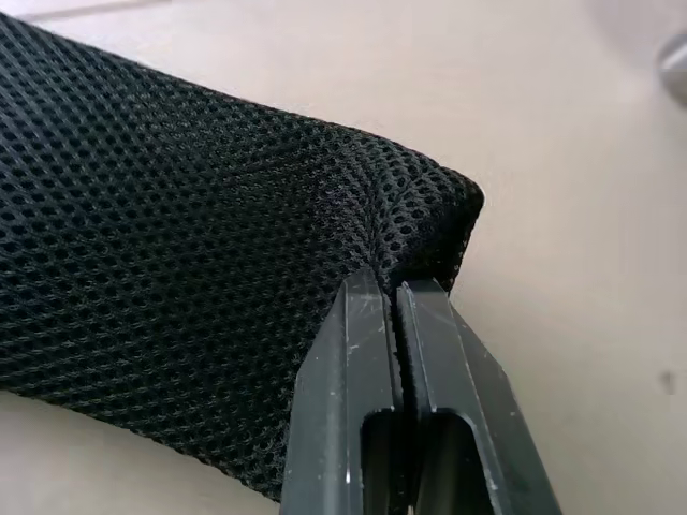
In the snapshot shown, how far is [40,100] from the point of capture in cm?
10.0

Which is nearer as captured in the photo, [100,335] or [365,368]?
[365,368]

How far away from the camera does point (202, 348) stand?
3.55 inches

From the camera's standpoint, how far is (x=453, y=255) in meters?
0.092

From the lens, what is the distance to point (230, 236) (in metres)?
0.101

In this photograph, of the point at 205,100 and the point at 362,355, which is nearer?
the point at 362,355

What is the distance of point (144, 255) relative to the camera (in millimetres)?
96

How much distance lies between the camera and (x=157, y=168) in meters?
0.102

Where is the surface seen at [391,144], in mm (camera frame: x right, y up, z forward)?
(12, 30, 110)

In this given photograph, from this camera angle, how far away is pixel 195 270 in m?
0.096

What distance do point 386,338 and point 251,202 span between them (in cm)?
5.8

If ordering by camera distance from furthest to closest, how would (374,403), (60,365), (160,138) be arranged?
(160,138)
(60,365)
(374,403)

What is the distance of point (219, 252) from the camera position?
3.90 inches

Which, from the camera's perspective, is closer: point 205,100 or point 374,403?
point 374,403

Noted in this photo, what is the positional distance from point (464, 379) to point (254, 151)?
0.264ft

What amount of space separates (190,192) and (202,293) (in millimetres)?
26

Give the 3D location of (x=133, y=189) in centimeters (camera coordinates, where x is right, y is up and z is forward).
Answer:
(-5.0, 1.7, 10.0)

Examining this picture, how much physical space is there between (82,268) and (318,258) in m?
0.052

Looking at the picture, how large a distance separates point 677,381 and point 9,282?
0.224 m

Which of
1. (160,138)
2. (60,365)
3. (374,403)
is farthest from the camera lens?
(160,138)

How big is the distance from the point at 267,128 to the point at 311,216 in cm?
2.8

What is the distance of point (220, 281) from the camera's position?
0.318 feet

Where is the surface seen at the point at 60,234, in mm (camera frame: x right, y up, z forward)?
(-62, 5, 91)
